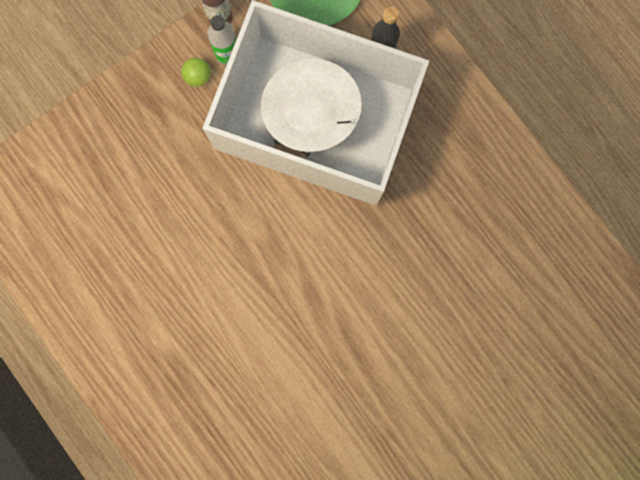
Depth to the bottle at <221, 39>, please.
About 1.51 m from the camera.

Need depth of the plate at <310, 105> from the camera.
1.54 m.

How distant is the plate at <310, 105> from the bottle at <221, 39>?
Roughly 0.24 m.

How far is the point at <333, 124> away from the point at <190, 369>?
Roughly 0.63 m.

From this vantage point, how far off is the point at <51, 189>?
1.61 m, roughly.

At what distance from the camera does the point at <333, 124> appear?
Looks like 1.52 m.

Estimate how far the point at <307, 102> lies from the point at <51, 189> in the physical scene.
Approximately 0.63 m.

